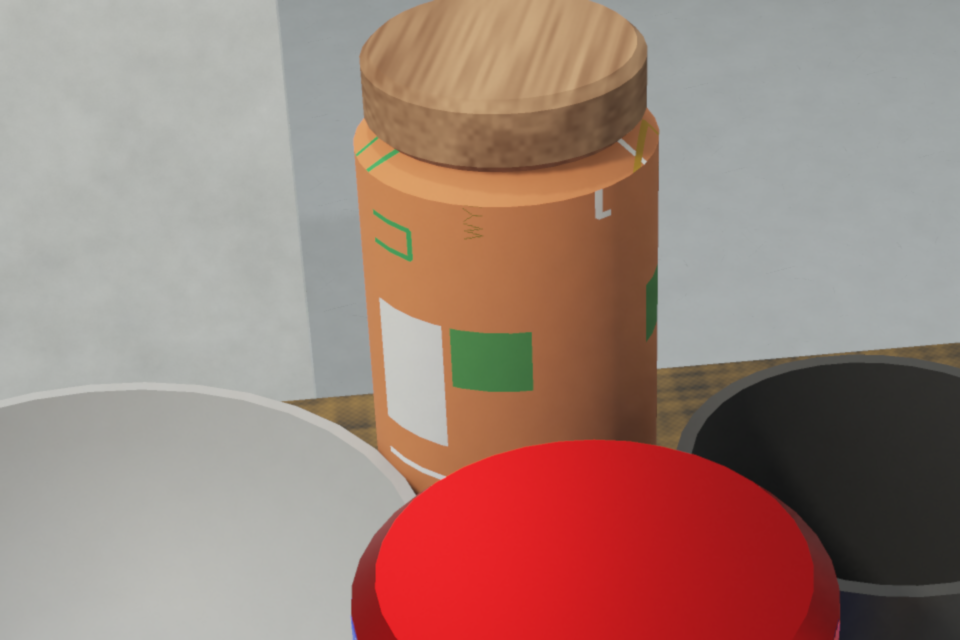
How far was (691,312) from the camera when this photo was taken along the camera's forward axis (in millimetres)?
2331

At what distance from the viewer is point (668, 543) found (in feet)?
1.004

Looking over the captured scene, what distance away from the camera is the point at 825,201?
8.357 feet

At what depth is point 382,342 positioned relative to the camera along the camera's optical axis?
409mm

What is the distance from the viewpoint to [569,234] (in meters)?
0.380

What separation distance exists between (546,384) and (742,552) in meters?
0.099

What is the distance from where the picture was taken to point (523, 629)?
0.290 metres

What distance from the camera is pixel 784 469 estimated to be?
41.4cm

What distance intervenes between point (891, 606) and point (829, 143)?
2393mm

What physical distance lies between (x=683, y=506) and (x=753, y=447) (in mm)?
96

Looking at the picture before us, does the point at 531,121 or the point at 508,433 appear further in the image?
the point at 508,433

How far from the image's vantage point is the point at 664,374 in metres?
0.550

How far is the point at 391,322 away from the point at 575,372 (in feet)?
0.126

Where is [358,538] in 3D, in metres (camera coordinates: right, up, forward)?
(-0.026, -0.047, 0.432)

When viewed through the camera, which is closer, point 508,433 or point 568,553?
point 568,553

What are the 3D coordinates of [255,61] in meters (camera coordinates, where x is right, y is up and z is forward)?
(-0.174, 0.201, 1.555)

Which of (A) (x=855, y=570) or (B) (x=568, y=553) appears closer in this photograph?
(B) (x=568, y=553)

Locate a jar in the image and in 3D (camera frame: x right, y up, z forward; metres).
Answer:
[507, 230], at (0.005, 0.017, 0.377)
